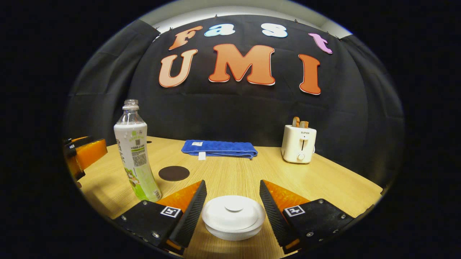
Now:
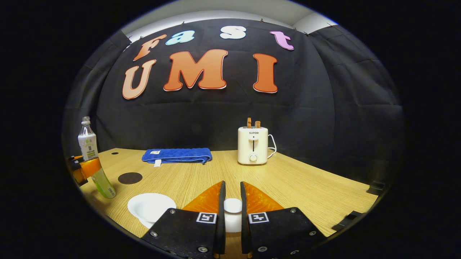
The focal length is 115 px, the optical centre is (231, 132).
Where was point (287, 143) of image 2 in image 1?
[324, 145]
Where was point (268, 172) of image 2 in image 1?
[312, 171]
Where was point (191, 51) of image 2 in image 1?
[236, 44]
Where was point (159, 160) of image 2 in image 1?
[203, 153]
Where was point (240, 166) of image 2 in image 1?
[286, 164]
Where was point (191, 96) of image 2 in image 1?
[238, 89]
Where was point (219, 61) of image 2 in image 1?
[267, 57]
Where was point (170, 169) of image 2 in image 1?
[218, 164]
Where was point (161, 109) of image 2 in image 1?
[205, 100]
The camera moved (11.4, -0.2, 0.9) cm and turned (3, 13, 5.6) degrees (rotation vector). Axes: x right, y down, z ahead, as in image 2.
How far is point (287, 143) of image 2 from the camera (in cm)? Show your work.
Match in image 1: (324, 145)
Lens distortion: too large to triangulate
Depth ≈ 72.7 cm
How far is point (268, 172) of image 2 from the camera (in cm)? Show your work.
Match in image 1: (312, 171)
Lens distortion: too large to triangulate
Depth ≈ 38.1 cm
